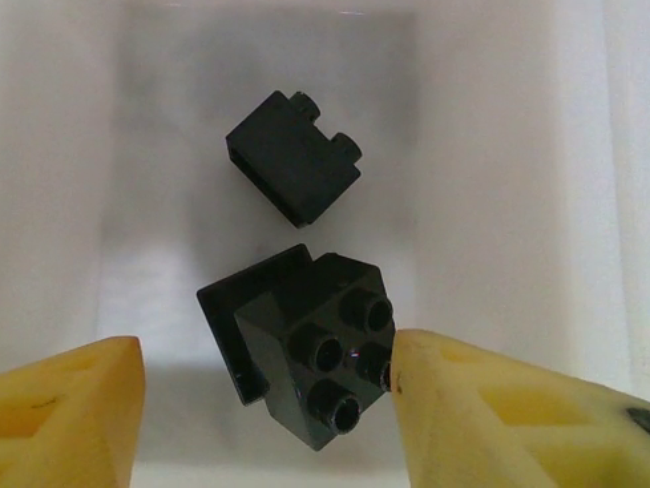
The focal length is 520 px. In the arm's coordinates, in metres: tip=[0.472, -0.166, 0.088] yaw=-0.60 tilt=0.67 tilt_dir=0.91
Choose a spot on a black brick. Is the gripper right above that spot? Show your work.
Black brick: at (310, 345)
Spot straight below the gripper: (263, 346)
Error right in the image ≈ 0.010 m
Error up in the image ≈ 0.000 m
Image right, in the arm's axes = (cos(yaw), sin(yaw)) = (cos(-0.60), sin(-0.60)) = (0.825, -0.565)
Image up, in the arm's axes = (-sin(yaw), cos(yaw)) = (0.565, 0.825)
Move = error right × image right + error up × image up = 0.010 × (0.825, -0.565) + 0.000 × (0.565, 0.825) = (0.008, -0.006) m
Target = tip + move = (0.472, -0.166) + (0.008, -0.006) = (0.480, -0.172) m
Length of the move = √(0.008² + (-0.006)²) = 0.010 m
Lined up (within 0.02 m)? 0.010 < 0.02, so yes
